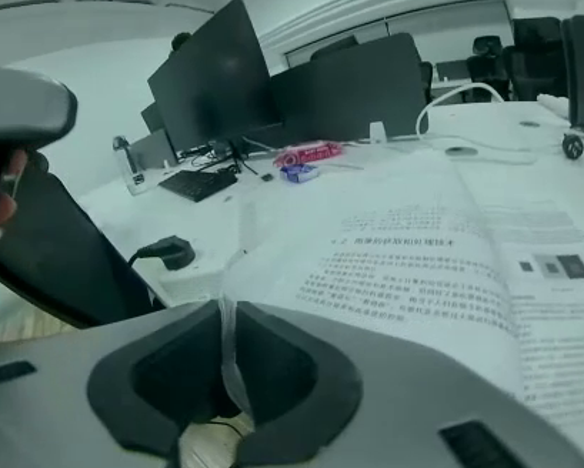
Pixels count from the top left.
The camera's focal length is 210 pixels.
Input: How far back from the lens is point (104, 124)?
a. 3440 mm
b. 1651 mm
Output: b. 1651 mm
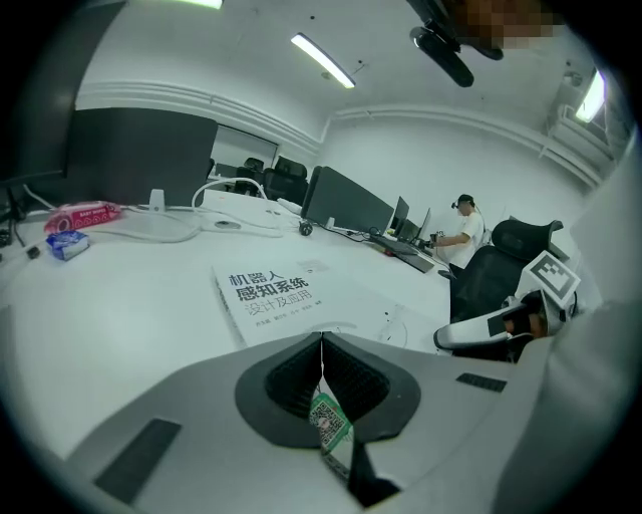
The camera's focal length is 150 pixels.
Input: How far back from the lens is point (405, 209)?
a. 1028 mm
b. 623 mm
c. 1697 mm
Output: c. 1697 mm
